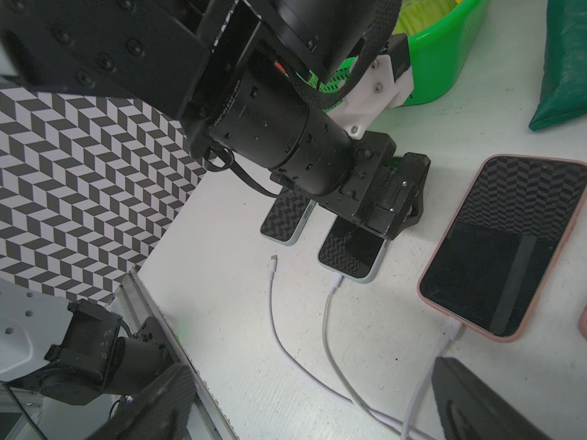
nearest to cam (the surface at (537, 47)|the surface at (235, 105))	The surface at (235, 105).
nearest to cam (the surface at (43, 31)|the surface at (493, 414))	The surface at (493, 414).
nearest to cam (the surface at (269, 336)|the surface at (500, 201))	The surface at (500, 201).
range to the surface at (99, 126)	47.3 centimeters.
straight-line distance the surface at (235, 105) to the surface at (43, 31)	7.1 centimeters.
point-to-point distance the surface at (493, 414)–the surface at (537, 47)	37.1 centimeters.
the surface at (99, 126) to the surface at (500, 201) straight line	62.9 centimeters.
